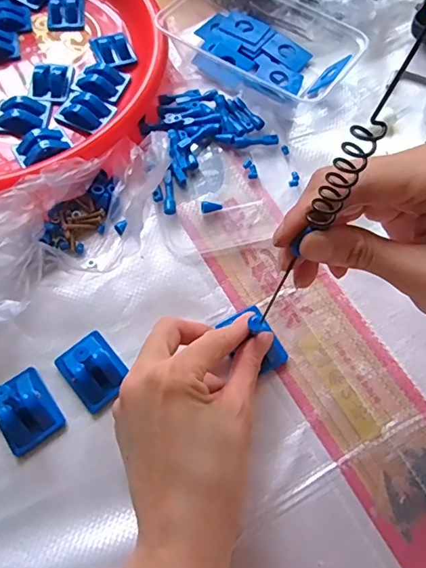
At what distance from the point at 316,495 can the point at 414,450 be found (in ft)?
0.224

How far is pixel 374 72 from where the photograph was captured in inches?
17.64

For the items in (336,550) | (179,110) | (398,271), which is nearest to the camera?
(398,271)

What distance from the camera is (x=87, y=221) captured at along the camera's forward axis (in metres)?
0.373

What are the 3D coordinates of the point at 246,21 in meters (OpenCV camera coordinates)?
(0.033, -0.254, 0.456)

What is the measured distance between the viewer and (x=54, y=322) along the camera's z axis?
0.351m

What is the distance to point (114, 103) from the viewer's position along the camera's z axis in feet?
1.381

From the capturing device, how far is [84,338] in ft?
1.124

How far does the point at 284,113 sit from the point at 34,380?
0.295 meters

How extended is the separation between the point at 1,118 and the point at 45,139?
0.162ft

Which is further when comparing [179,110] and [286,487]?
[179,110]

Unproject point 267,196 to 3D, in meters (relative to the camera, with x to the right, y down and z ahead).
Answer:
(0.043, -0.071, 0.391)

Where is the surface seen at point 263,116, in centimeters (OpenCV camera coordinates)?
(4.4, -14.7, 41.8)

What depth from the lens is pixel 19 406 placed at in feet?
1.023

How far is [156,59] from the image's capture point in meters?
0.409

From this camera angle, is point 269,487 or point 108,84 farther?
point 108,84

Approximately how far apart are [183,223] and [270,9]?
237 mm

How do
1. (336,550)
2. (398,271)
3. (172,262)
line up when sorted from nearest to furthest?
(398,271)
(336,550)
(172,262)

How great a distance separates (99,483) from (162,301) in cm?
12.0

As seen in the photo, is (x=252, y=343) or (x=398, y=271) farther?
(x=252, y=343)

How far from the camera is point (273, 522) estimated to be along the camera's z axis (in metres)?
0.302

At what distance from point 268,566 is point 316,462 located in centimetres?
6.2

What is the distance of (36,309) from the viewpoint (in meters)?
0.353
